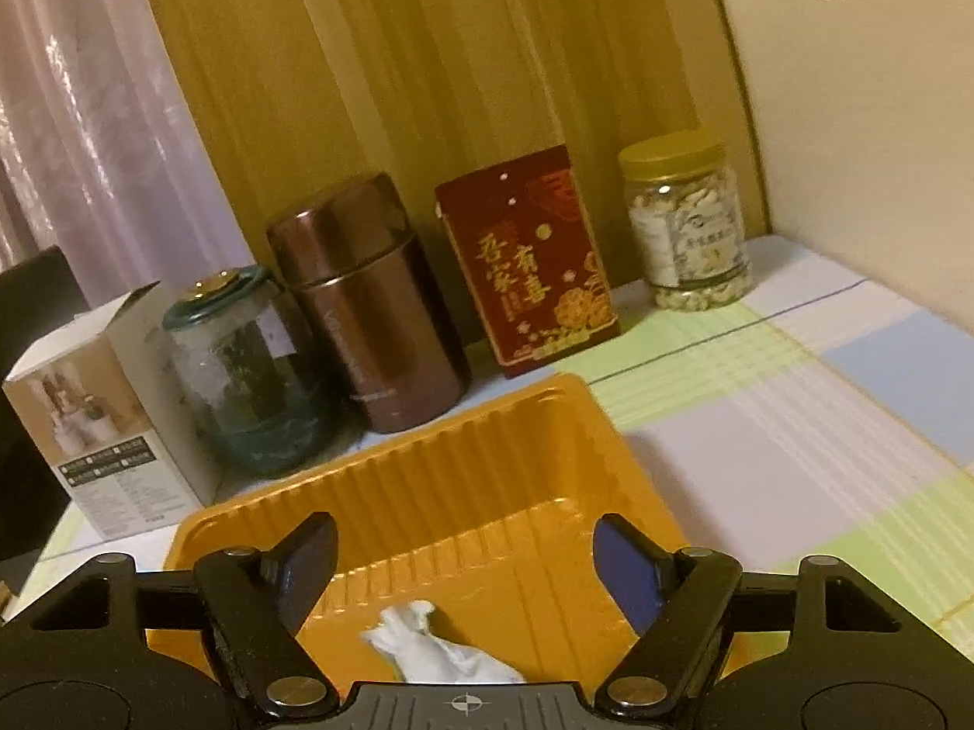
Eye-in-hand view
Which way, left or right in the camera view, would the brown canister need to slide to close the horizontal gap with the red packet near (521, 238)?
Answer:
right
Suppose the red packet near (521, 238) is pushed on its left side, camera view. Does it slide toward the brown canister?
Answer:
no
